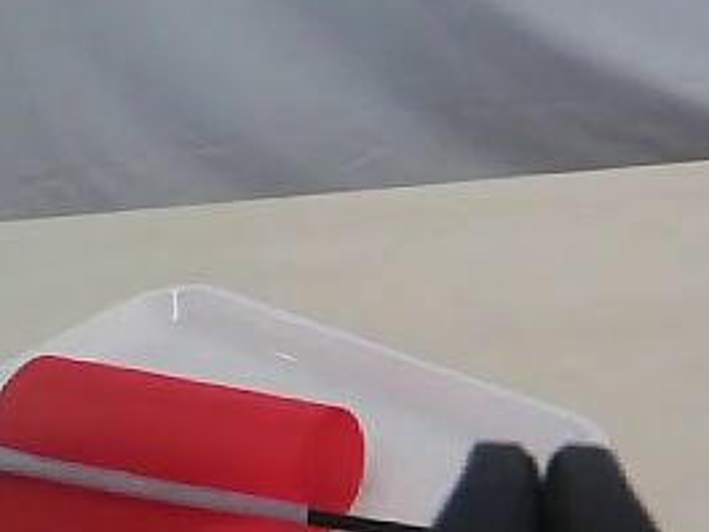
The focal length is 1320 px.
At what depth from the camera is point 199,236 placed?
70.5 cm

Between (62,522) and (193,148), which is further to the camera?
(193,148)

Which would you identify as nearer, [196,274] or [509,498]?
[509,498]

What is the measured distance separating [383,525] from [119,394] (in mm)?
112

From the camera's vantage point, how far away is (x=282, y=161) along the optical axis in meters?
1.308

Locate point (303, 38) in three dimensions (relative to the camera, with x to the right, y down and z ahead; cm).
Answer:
(-4.7, -21.3, 123.9)

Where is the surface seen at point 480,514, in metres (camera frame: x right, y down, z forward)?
(0.010, 0.019, 0.101)

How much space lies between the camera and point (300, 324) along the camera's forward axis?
1.899 feet

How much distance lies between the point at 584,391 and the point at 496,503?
0.428 m

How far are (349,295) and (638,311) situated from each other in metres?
0.138

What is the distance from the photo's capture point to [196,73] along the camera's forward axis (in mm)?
1271

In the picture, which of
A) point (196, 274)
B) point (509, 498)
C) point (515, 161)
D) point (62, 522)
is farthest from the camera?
point (515, 161)

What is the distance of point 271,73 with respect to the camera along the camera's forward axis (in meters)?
1.261

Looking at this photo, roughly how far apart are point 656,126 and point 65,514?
87.4 cm

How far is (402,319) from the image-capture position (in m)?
0.596

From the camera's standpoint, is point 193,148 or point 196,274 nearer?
point 196,274

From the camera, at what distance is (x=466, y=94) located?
1.247 metres

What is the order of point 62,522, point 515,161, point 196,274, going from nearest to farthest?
point 62,522, point 196,274, point 515,161

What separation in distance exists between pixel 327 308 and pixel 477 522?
0.515 m

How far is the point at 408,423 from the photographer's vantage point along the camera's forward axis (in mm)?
516

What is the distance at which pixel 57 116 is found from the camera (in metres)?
1.310

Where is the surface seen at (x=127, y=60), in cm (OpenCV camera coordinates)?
(-21.2, -19.5, 127.2)

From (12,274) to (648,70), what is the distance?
2.327 feet
